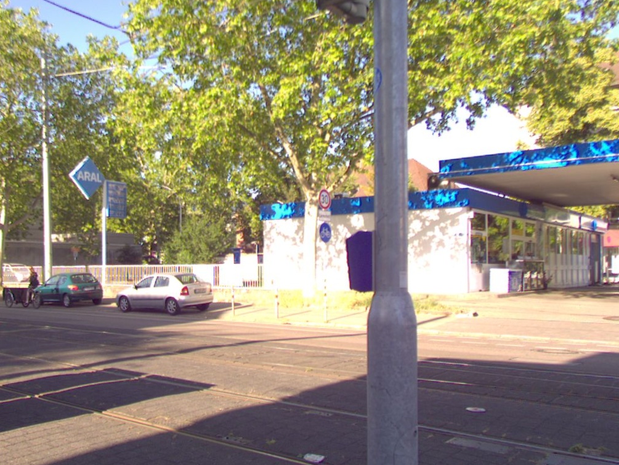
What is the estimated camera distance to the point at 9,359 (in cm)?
910

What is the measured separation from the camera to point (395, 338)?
1366 centimetres

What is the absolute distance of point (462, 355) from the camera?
9987 mm

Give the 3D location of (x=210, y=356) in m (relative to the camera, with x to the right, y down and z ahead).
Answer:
(-1.54, 1.85, 9.31)

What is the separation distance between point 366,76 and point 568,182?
2683 centimetres

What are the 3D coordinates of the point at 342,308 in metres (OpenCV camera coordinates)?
(1.04, 2.42, 20.25)

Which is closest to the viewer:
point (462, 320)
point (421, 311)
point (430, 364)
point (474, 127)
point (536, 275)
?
point (430, 364)

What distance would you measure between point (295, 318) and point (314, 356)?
9.32 metres

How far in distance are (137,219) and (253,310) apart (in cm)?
4221

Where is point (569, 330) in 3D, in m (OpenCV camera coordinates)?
(5.95, 2.22, 15.13)

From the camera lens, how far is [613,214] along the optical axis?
207ft

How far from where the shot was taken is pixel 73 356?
9.02 m

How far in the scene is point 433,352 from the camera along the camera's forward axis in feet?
34.2

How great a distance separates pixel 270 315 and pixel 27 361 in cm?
1156

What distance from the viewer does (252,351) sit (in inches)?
387

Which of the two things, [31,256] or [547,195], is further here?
[31,256]

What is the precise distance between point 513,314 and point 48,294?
60.3 ft

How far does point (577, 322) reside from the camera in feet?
54.2

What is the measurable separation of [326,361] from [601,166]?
1709cm

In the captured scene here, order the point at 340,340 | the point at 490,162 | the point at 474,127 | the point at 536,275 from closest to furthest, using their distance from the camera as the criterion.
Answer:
the point at 340,340 → the point at 474,127 → the point at 490,162 → the point at 536,275

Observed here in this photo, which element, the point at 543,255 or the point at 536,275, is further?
the point at 543,255

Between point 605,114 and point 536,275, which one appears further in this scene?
point 605,114

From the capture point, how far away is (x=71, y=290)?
24.3 meters
